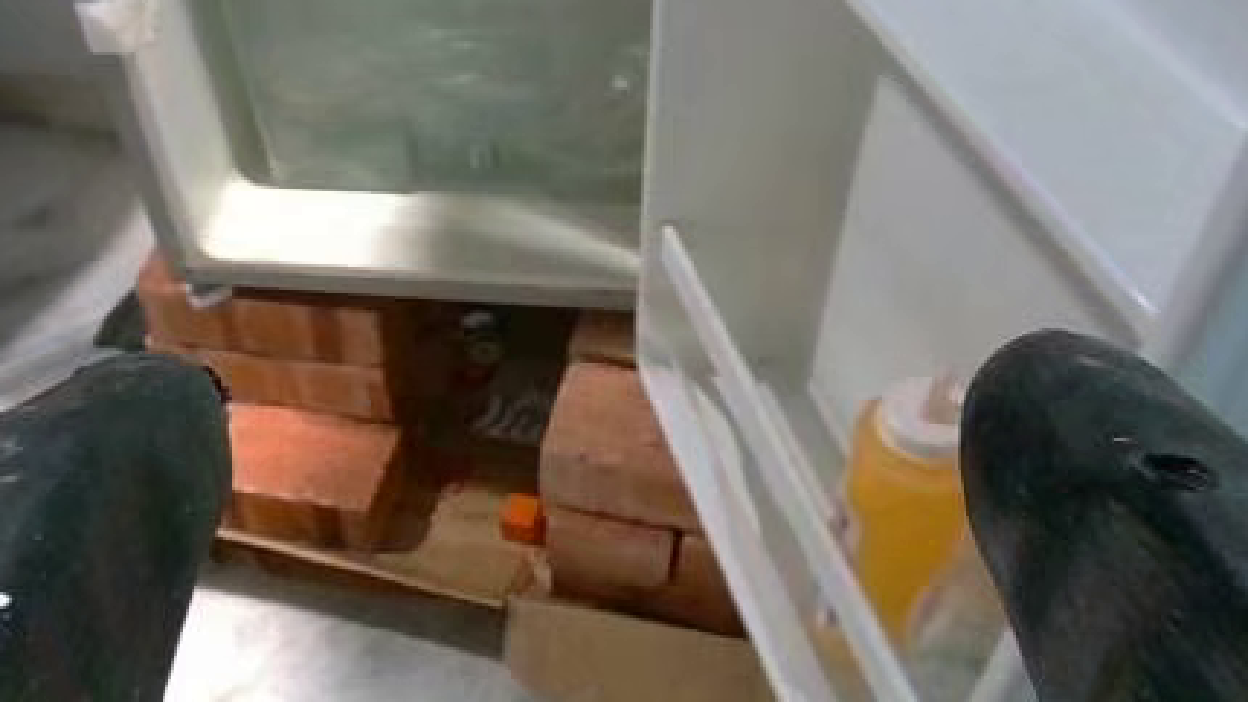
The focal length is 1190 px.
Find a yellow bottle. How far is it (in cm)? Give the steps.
Pixel: (906, 520)
Opposite edges: (899, 385), (910, 614)
Apparent size = sqrt((910 - 899)^2 + (614 - 385)^2) = 229 px
Actual size: about 9.2 cm
Distance from the camera = focal length * actual size / apparent size = 1190 * 9.2 / 229 = 47.8 cm
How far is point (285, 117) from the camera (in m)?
0.85
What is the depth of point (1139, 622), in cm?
7.2
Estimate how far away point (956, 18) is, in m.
0.38
